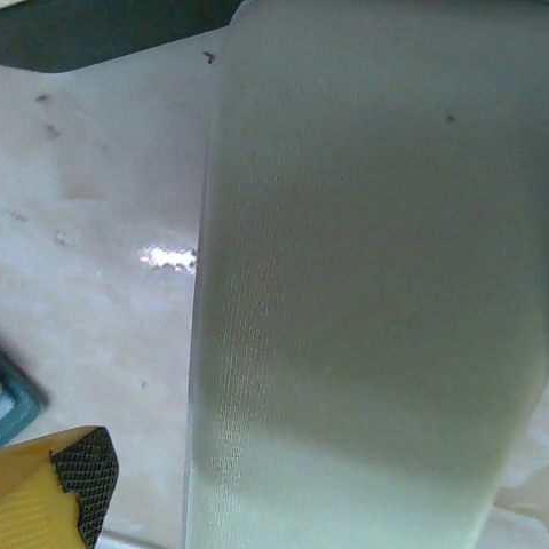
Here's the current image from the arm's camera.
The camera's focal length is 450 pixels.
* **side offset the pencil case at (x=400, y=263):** right: 0.01 m
